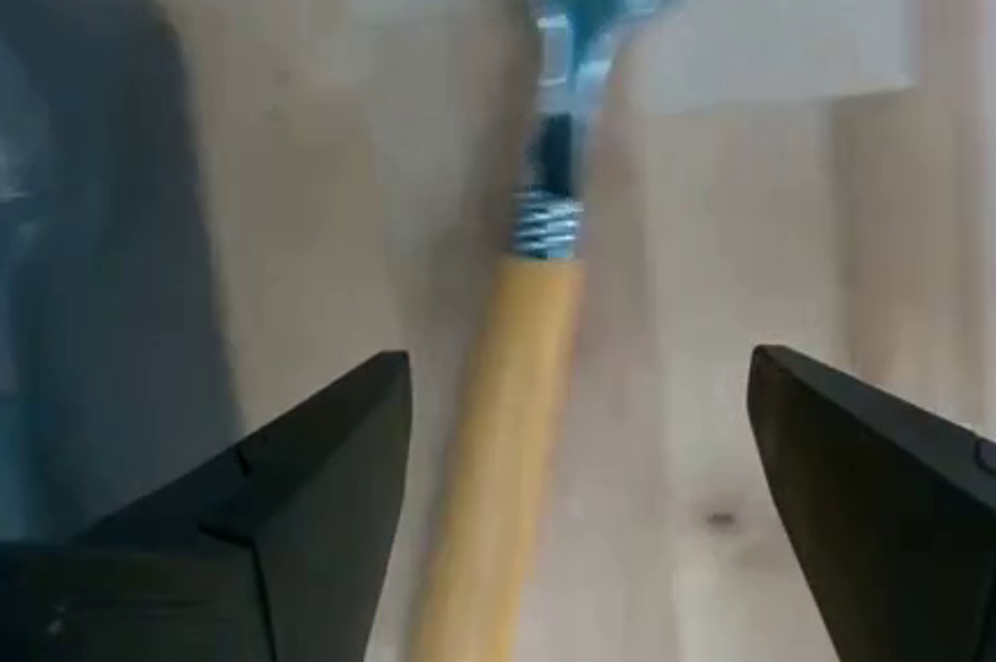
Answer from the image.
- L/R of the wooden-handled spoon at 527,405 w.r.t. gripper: left
